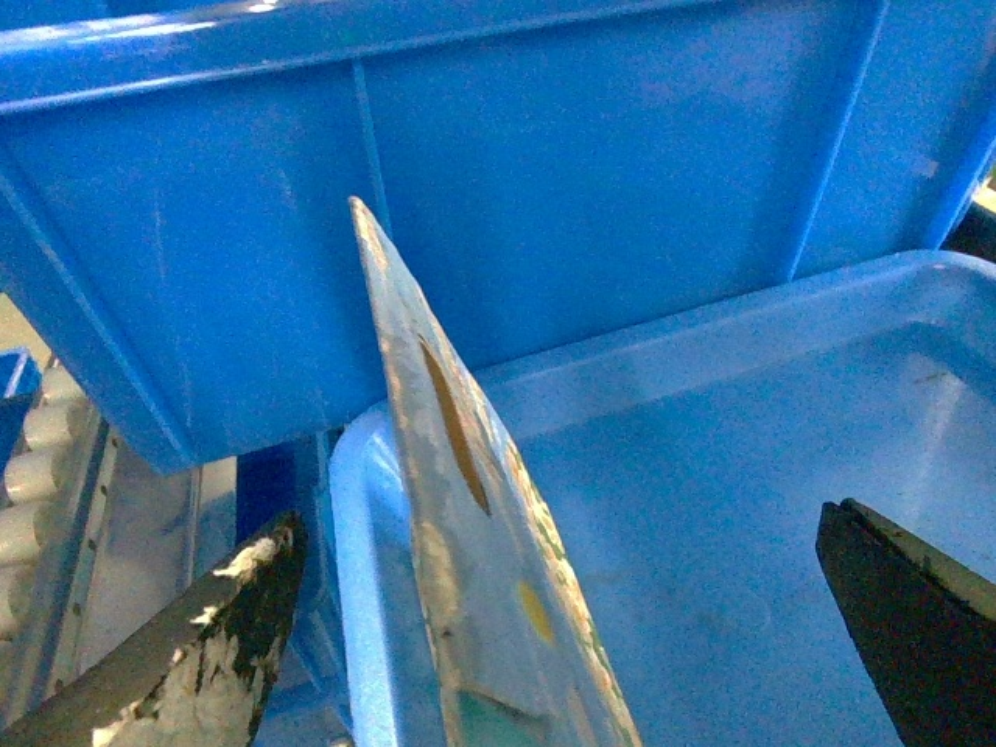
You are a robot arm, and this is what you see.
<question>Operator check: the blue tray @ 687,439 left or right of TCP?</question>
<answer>For the blue tray @ 687,439, it's right.</answer>
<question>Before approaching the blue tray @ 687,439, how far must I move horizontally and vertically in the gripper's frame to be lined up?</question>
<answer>You'd move 7.2 centimetres to the right and 9.5 centimetres down.</answer>
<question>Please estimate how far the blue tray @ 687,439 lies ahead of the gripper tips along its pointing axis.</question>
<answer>15.9 centimetres ahead.</answer>
